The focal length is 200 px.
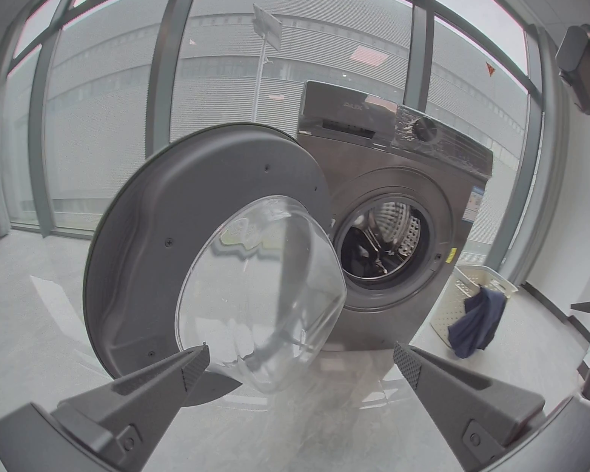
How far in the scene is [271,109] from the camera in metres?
1.01

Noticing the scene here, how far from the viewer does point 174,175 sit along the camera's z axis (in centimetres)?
13.4

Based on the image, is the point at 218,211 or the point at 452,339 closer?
the point at 218,211

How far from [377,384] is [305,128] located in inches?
32.74

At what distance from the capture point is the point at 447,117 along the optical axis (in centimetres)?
95.4

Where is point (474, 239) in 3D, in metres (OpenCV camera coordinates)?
(1.716, 0.007, 1.461)

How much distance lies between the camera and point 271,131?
21.5cm

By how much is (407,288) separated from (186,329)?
63.1cm

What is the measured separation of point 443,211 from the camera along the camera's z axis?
0.48m

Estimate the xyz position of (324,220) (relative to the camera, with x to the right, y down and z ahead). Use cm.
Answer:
(5.9, -3.1, 39.5)

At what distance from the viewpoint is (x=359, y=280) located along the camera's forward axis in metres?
0.63

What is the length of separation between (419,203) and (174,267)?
1.812ft

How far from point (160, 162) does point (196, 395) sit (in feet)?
1.00

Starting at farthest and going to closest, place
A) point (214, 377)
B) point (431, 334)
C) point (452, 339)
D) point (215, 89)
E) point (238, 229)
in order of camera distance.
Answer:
point (215, 89)
point (431, 334)
point (452, 339)
point (214, 377)
point (238, 229)

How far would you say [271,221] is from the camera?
231mm

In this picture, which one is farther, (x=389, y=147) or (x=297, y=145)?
(x=389, y=147)

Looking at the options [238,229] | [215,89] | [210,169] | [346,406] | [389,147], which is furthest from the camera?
[215,89]

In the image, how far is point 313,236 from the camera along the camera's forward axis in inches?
11.76

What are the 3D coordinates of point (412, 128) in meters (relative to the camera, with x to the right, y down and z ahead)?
(0.272, -0.255, 0.384)

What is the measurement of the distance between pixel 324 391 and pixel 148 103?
1.58m

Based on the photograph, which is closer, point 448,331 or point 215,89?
point 448,331

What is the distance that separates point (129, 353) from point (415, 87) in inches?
59.59

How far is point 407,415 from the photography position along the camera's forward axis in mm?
438
